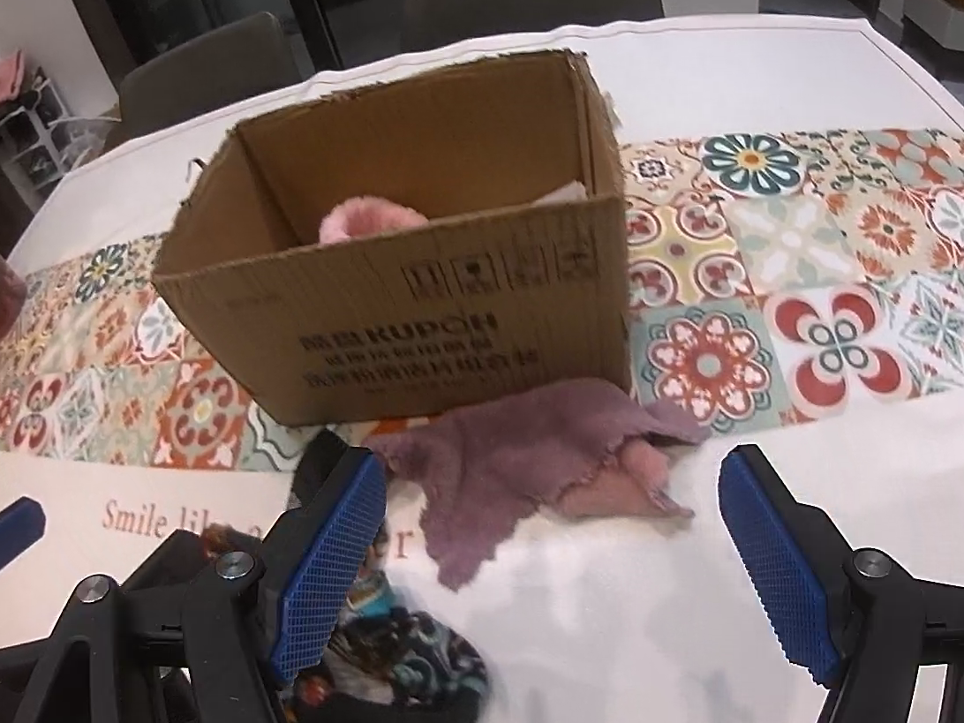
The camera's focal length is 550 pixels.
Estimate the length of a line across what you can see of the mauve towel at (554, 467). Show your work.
True size ≈ 16.2 cm
Opposite edges: (426, 508), (696, 423)
Size in the image = √((696 - 426)² + (508 - 423)²) = 283 px
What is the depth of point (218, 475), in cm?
31.9
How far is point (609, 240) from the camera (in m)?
0.22
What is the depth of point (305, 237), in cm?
38.9
